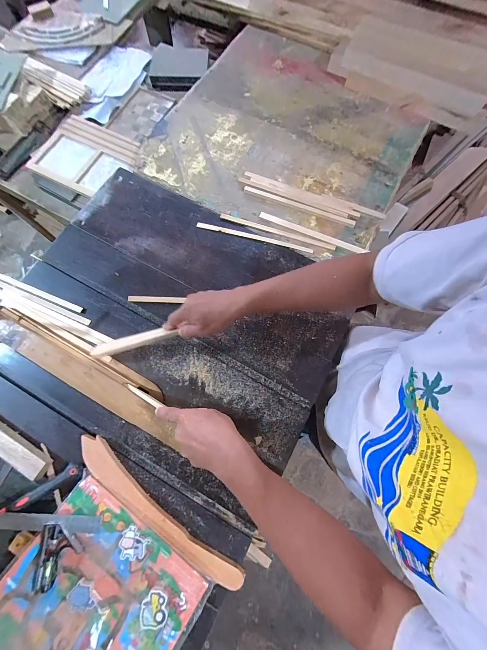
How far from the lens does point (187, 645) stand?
433 mm

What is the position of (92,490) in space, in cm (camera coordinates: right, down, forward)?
(-28.8, 31.5, 48.0)

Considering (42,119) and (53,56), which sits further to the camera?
(53,56)

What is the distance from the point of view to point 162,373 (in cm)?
56.2

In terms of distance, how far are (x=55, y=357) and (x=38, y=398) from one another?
0.109 metres

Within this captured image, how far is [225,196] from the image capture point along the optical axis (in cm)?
68.7

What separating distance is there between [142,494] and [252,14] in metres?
1.527

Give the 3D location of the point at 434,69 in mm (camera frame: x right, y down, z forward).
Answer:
(534, -715, 704)

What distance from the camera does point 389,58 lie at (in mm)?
714

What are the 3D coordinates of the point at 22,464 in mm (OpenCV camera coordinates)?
(-429, 270, 487)

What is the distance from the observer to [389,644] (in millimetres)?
237

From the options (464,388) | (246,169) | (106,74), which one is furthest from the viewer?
(106,74)

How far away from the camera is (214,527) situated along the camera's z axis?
48.5cm

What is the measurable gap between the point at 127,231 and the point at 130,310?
0.221m

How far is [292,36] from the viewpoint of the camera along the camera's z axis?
0.882 metres

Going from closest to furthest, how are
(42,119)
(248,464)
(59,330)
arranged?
(248,464)
(59,330)
(42,119)

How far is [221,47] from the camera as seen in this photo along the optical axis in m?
1.730

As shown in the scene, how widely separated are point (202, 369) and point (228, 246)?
31.9 centimetres

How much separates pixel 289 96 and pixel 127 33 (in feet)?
2.775

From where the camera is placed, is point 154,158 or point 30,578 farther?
point 154,158

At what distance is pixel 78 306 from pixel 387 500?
0.678 meters

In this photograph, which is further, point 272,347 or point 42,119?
point 42,119

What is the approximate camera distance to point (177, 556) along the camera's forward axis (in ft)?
1.499
